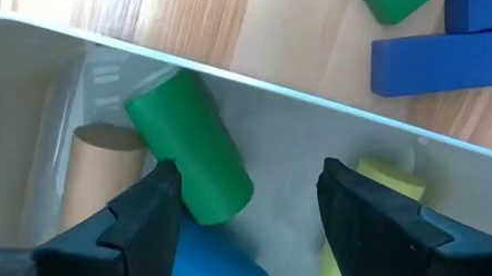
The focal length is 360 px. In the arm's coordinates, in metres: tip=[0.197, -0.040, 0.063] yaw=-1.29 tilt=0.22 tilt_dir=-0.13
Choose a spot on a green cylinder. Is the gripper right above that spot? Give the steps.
Green cylinder: pixel (181, 128)
Going straight down, the gripper lands at: (230, 146)
Error right in the image ≈ -0.020 m
Error up in the image ≈ 0.010 m
Image right, in the arm's axes = (cos(yaw), sin(yaw)) = (cos(-1.29), sin(-1.29)) = (0.277, -0.961)
Image up, in the arm's axes = (-sin(yaw), cos(yaw)) = (0.961, 0.277)
Move = error right × image right + error up × image up = -0.020 × (0.277, -0.961) + 0.010 × (0.961, 0.277) = (0.004, 0.022) m
Goal = tip + move = (0.197, -0.040) + (0.004, 0.022) = (0.201, -0.018) m
Distance to move = √(0.004² + 0.022²) = 0.022 m
Lined up (within 0.02 m)? 0.022 ≥ 0.02, so no
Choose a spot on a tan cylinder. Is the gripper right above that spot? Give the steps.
Tan cylinder: pixel (108, 149)
Going straight down, the gripper lands at: (230, 146)
Error right in the image ≈ -0.048 m
Error up in the image ≈ 0.002 m
Image right, in the arm's axes = (cos(yaw), sin(yaw)) = (cos(-1.29), sin(-1.29)) = (0.277, -0.961)
Image up, in the arm's axes = (-sin(yaw), cos(yaw)) = (0.961, 0.277)
Move = error right × image right + error up × image up = -0.048 × (0.277, -0.961) + 0.002 × (0.961, 0.277) = (-0.011, 0.047) m
Goal = tip + move = (0.197, -0.040) + (-0.011, 0.047) = (0.186, 0.007) m
Distance to move = √((-0.011)² + 0.047²) = 0.048 m
Lined up (within 0.02 m)? 0.048 ≥ 0.02, so no
